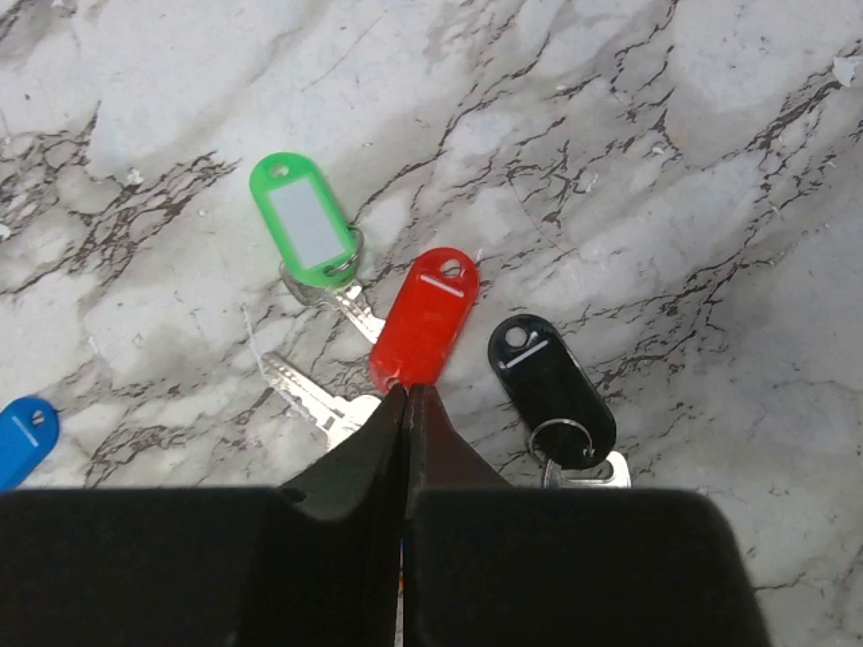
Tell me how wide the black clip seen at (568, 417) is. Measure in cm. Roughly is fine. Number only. 2
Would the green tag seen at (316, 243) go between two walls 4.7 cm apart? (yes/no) yes
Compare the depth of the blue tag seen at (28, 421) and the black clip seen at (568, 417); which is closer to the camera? black clip
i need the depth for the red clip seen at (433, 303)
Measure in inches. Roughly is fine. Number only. 6
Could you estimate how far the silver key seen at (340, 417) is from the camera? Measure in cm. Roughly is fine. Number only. 17
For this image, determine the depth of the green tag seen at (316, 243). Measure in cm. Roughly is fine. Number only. 16
